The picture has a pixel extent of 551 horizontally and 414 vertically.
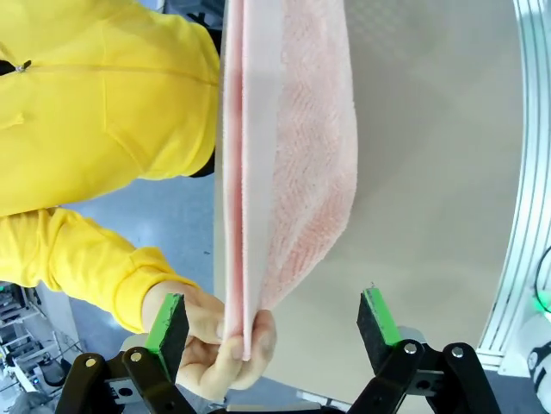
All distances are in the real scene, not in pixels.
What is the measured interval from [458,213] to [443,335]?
0.786 feet

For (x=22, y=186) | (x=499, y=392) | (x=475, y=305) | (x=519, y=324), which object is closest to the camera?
(x=22, y=186)

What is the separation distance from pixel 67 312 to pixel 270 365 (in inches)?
130.11

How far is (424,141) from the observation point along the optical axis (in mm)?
475

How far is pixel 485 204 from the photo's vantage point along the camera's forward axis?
44.5 centimetres

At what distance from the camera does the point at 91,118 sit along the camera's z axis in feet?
1.31

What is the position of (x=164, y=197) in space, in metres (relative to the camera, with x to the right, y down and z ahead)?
(-0.713, -0.096, 1.929)

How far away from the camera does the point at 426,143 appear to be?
1.557 ft

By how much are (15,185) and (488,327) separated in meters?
0.97

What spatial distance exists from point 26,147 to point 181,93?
1.001 ft

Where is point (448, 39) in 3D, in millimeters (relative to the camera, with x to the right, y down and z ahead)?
(298, -296, 420)

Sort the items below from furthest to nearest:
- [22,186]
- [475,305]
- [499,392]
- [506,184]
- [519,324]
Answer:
[499,392], [519,324], [475,305], [506,184], [22,186]

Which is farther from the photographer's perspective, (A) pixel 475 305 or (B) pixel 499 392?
(B) pixel 499 392

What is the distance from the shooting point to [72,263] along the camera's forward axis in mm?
359

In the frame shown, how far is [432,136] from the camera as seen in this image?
467 millimetres

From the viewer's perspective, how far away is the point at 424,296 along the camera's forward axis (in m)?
0.52

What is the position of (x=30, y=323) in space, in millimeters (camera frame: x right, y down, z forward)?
(-3808, 1728, 3581)

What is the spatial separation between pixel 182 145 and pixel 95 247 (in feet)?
0.97

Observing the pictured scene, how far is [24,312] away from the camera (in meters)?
3.34

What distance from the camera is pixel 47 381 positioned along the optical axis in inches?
91.76

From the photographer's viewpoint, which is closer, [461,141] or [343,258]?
[461,141]

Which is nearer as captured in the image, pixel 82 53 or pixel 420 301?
pixel 82 53

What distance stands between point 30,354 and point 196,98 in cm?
471.8
